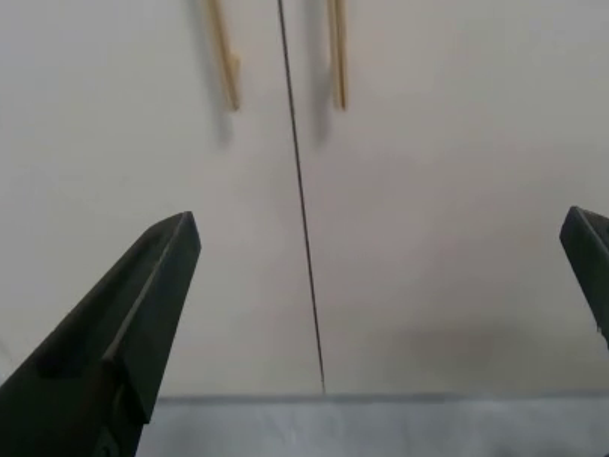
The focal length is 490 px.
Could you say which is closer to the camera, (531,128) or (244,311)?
(531,128)

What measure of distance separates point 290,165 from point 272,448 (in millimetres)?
532

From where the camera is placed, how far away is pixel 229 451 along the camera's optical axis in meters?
0.776

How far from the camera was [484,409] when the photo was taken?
2.542 ft

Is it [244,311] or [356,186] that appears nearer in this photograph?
[356,186]

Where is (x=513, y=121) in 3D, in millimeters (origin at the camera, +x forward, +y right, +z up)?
(393, 173, 89)

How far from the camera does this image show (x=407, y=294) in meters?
0.547

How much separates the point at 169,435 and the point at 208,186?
53.4 cm

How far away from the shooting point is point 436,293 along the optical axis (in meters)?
0.543

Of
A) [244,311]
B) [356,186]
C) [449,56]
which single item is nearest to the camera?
[449,56]

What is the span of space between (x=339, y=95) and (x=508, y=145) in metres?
0.157

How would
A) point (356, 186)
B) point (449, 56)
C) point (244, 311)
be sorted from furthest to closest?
point (244, 311) > point (356, 186) > point (449, 56)

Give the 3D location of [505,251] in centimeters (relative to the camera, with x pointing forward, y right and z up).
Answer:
(49.5, 21.1, -2.3)

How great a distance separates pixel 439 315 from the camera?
571 mm

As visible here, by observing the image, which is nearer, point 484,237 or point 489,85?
point 489,85

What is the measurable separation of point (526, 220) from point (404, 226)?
0.121 metres

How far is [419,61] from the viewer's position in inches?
14.30

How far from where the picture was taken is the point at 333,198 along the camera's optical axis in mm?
456

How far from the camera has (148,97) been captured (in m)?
0.393

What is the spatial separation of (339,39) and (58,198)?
0.296m

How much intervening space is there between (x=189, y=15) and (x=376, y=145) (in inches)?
6.82

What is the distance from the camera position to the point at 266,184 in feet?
1.469

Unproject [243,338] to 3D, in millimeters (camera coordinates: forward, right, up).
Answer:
(609, -75, -137)
